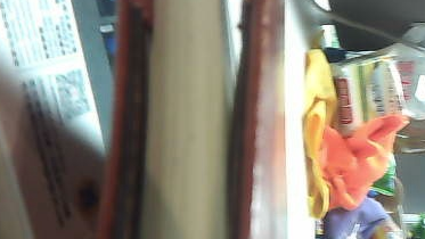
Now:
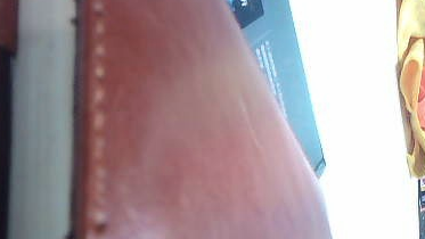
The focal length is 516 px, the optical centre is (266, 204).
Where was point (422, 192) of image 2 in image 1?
[318, 236]
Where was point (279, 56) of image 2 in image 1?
hidden
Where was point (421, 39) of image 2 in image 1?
[323, 100]
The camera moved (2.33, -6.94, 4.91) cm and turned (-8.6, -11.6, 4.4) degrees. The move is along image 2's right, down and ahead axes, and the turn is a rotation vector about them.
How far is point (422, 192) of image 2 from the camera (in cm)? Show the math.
Same point in image 1: (318, 236)
Lens distortion: small
Without the rotation = (318, 236) rotated by (8.6, 11.6, -4.4) degrees = (427, 149)
Shift in y = 149 - 192 = -43 px
Pixels from centre = 149 - 204 = -55 px
Depth = (focal length * move down - pixels from centre * move ahead) / shift = (516 * (-6.94) - (-55) * 4.91) / (-43) = (-3581.04 - (-270.05)) / (-43) = -3310.99 / (-43) = 77.0 cm
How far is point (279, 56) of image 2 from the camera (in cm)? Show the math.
Same point in image 1: hidden, so can't triangulate
Depth by eye ≈ 28.6 cm
